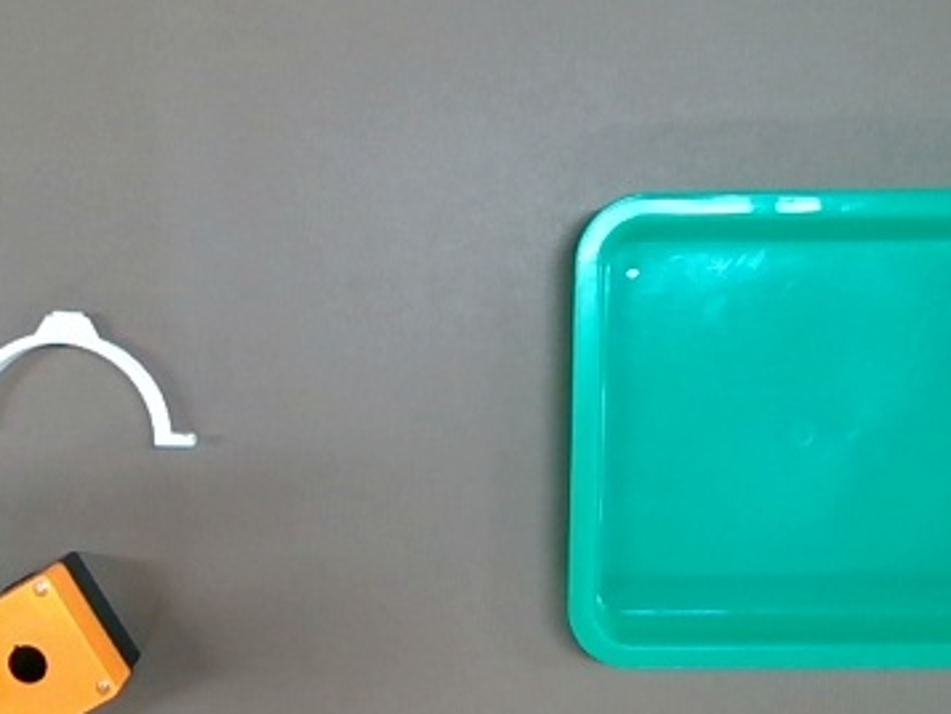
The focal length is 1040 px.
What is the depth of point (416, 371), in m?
0.591
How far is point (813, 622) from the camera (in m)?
0.594
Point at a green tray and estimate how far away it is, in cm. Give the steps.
Pixel: (869, 430)
Edges: (869, 193), (869, 667)
Size in the image = 667 - 193 = 474 px
Real size ≈ 26.2 cm
Depth = focal length * real size / size in the image = 1040 * 26.2 / 474 = 57.5 cm
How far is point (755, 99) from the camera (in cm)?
56.2
